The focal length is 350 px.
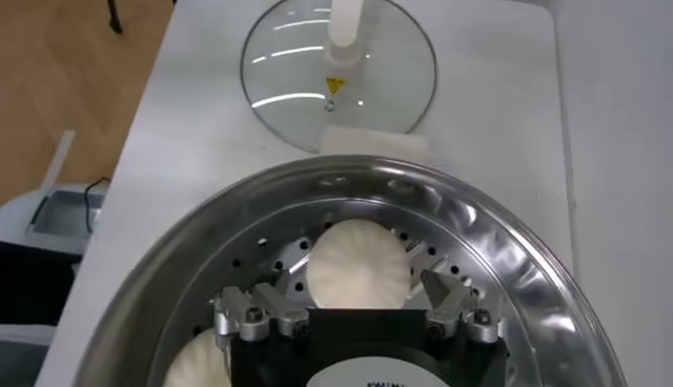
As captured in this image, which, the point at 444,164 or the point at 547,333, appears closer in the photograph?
the point at 547,333

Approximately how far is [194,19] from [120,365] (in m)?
0.502

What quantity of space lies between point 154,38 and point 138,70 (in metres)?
0.164

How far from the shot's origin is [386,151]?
24.9 centimetres

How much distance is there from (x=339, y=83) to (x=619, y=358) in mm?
473

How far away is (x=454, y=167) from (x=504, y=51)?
21.9 centimetres

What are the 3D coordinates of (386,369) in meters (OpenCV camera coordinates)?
(0.016, 0.062, 0.122)

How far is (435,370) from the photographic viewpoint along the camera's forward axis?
0.123m

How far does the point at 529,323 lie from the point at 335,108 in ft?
1.144

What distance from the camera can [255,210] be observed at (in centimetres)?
25.6

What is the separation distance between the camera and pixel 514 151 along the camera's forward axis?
18.74 inches

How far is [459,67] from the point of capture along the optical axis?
20.26 inches

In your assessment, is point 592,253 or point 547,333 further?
point 592,253

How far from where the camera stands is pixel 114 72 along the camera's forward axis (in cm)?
134.9

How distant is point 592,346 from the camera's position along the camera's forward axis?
0.194m

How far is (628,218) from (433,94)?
278 mm

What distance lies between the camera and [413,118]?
0.484 metres

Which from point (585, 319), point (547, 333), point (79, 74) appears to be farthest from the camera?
point (79, 74)

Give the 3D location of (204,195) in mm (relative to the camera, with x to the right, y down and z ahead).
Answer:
(-175, 0, 441)

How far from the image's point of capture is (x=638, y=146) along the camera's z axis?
36.7 cm

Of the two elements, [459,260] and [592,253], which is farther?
[592,253]

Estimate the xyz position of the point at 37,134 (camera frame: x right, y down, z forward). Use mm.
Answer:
(-1113, -223, 1253)

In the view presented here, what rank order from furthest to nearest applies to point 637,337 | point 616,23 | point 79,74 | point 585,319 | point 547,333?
point 79,74 → point 616,23 → point 637,337 → point 547,333 → point 585,319
